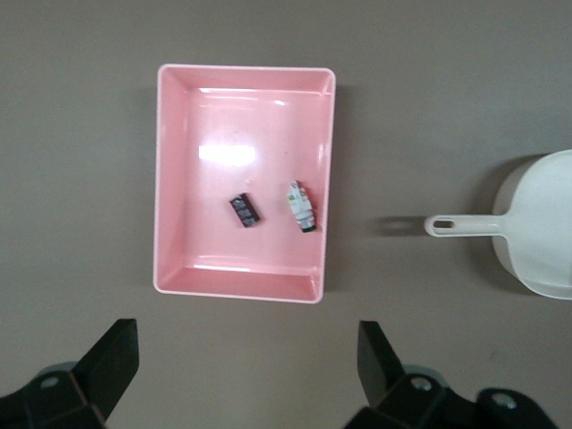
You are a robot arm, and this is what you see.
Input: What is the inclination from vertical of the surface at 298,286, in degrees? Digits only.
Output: 7
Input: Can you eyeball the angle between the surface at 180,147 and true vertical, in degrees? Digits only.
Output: 7
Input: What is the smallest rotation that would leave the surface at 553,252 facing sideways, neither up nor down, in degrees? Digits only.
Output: 89
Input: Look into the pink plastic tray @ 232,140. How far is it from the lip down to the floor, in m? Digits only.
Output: 0.095
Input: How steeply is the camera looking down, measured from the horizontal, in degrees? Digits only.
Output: 84
